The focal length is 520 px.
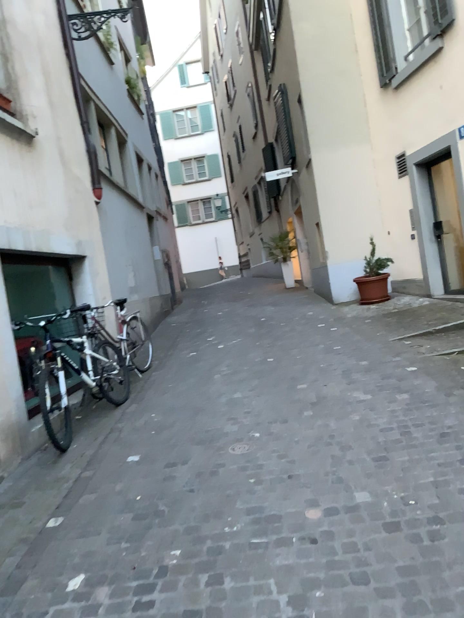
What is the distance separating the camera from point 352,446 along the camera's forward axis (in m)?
3.26

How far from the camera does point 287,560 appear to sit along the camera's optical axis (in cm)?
224

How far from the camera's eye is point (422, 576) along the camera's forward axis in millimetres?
2021

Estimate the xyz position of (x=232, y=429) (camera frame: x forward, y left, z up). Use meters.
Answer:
(3.87, -0.01, -0.96)

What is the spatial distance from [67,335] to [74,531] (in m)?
1.90

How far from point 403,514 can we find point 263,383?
8.35 ft

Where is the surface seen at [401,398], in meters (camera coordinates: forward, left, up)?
(3.98, -1.31, -0.74)

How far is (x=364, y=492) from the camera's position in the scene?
2.70 metres

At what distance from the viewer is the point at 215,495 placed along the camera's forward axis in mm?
2898

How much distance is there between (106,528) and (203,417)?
1.60 meters

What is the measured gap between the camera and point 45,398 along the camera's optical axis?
383 centimetres

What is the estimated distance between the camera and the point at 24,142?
4.48 metres

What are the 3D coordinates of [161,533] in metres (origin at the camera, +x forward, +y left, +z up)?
(2.59, 0.35, -1.16)

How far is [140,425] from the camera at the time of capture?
4.29 meters

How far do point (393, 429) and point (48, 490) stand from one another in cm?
227

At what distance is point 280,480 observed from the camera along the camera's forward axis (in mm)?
2959

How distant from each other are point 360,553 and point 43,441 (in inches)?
106

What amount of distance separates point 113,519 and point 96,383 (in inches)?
83.9
